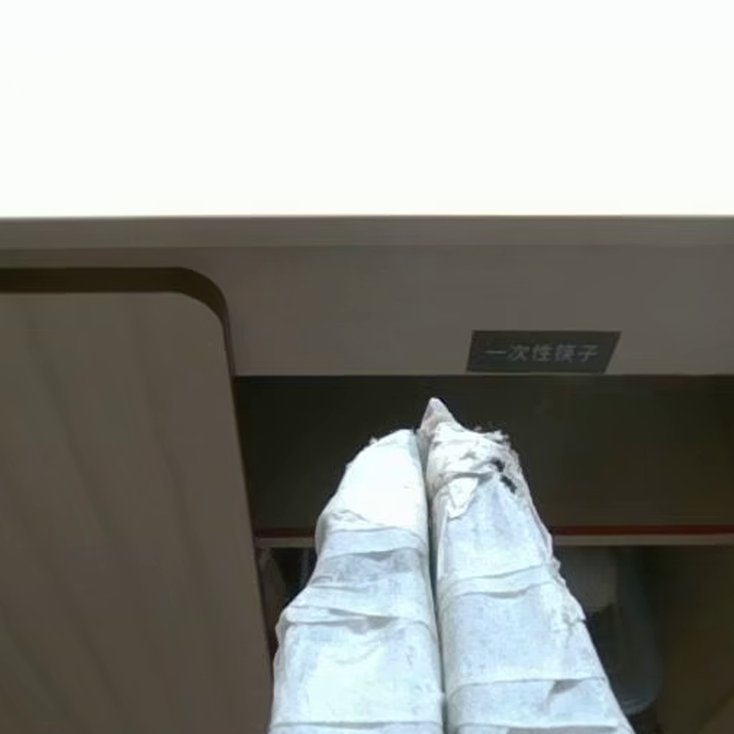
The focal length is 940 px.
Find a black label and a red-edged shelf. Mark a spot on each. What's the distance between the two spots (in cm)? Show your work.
Black label: pixel (543, 350), depth ≈ 43.8 cm
Red-edged shelf: pixel (649, 531), depth ≈ 79.0 cm
Offset across the image ≈ 18.9 cm
Depth offset = 79.0 - 43.8 = 35.2 cm
Distance = √(offset across the image² + depth offset²) = √(18.9² + 35.2²) = 40.0 cm
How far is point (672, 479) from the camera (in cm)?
81.6
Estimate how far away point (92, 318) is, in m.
0.394
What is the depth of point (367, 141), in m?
0.378
